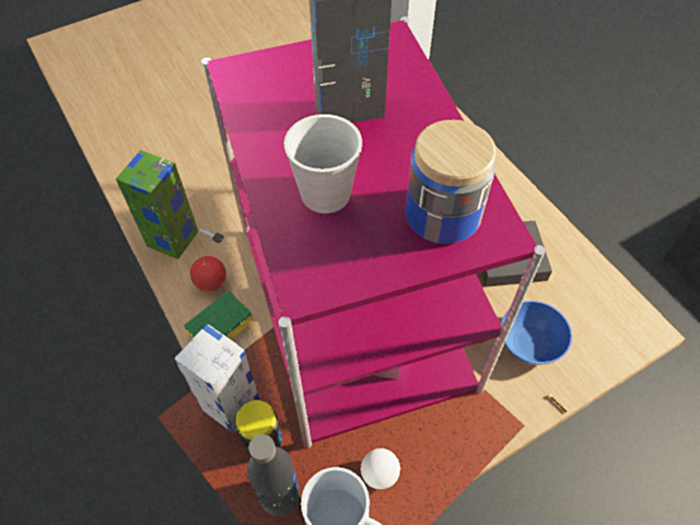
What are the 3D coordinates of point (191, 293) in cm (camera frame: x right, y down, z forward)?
(-28.2, 5.6, 115.6)

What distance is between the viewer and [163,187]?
1.061 meters

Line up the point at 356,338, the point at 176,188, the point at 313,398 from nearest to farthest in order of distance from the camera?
the point at 356,338
the point at 313,398
the point at 176,188

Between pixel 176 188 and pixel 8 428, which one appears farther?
pixel 8 428

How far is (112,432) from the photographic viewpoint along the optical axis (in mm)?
1799

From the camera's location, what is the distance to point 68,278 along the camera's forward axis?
2.076m

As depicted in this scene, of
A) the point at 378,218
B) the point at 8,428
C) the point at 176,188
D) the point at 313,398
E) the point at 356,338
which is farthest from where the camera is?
the point at 8,428

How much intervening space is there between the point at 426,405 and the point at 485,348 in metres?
0.150

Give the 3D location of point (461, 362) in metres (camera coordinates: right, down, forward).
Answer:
(0.183, 0.165, 1.066)

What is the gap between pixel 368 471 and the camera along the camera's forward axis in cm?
93.5

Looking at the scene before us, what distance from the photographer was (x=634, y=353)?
1089 mm

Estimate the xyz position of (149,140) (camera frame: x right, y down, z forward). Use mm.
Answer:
(-422, -256, 1360)

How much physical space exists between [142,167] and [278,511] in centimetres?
57.9

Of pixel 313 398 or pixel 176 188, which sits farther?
pixel 176 188

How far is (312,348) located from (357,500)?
26.0 cm

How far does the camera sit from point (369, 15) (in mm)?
693

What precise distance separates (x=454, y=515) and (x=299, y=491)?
86.5 centimetres

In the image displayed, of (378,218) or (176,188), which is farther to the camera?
(176,188)

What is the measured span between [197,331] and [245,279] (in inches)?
5.58

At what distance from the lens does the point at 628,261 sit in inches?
82.84

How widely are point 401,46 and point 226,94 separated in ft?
0.830

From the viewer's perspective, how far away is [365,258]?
0.708m

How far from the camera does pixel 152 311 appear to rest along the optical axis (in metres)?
2.009
